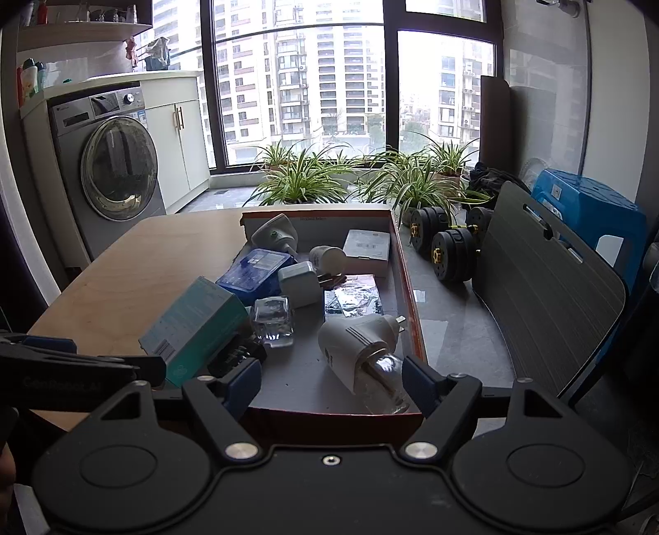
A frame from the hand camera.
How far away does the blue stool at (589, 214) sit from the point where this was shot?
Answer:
about 60.4 cm
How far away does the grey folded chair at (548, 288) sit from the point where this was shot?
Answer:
about 64.1 cm
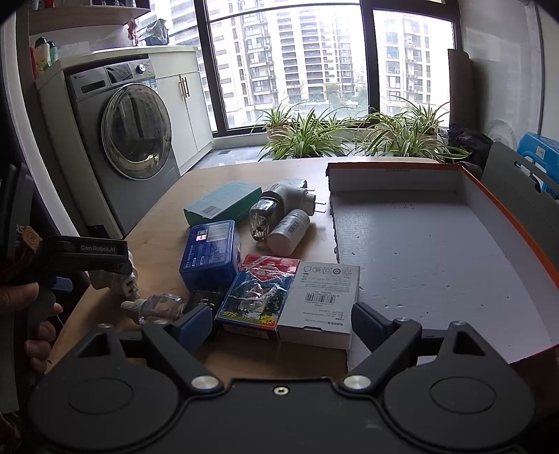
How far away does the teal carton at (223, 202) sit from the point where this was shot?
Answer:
about 35.8 cm
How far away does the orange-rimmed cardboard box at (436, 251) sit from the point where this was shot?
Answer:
about 26.5 cm
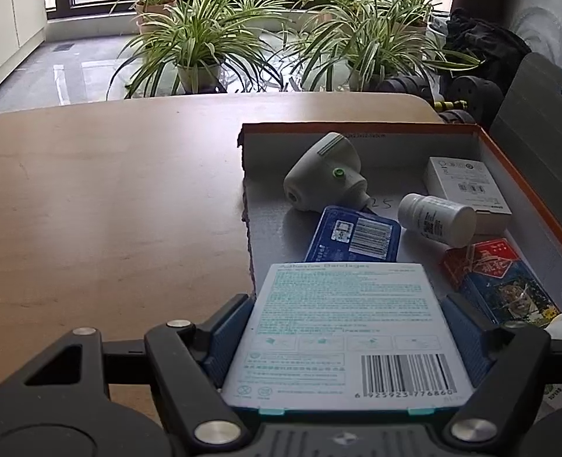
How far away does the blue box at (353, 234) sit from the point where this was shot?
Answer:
about 29.1 cm
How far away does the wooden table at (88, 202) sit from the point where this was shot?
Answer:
about 36.2 cm
